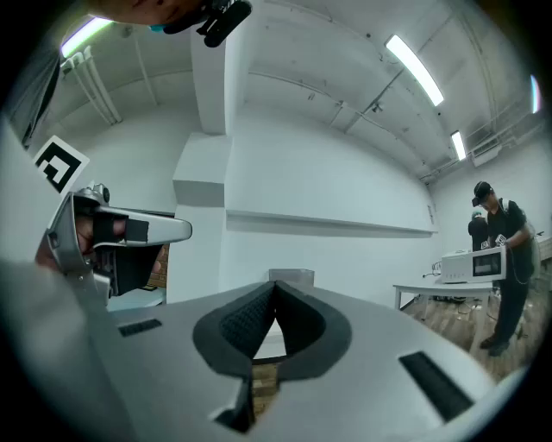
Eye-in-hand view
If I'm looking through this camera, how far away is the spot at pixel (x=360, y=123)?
161.3 cm.
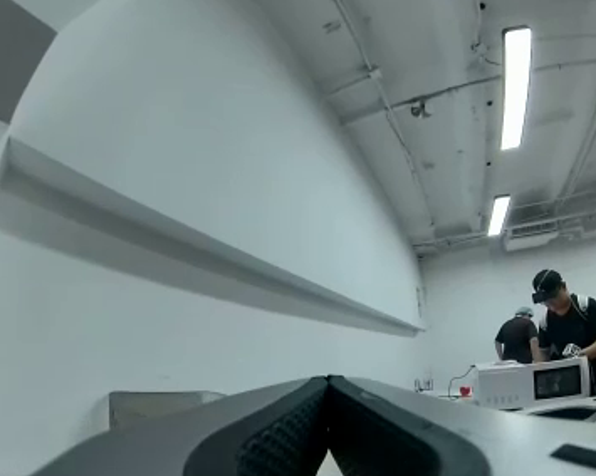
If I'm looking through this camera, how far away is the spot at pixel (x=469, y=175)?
284.1 cm.
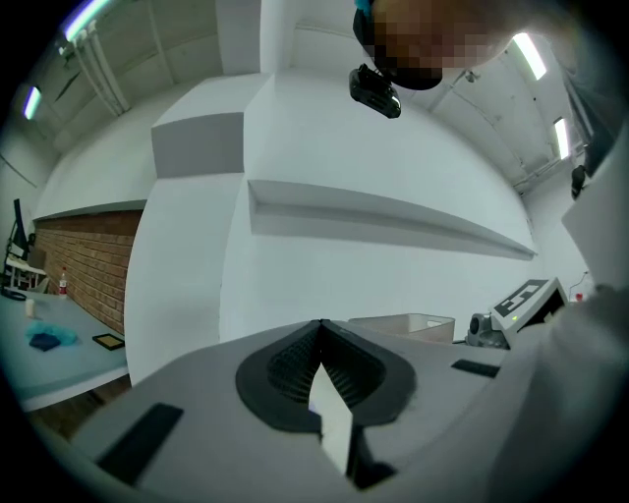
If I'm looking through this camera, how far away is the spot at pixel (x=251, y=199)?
53.5 cm.
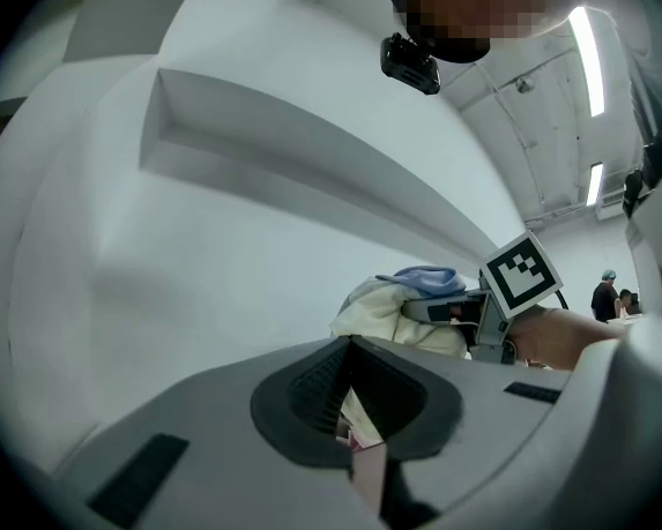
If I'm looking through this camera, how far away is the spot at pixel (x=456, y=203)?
51.0 cm.
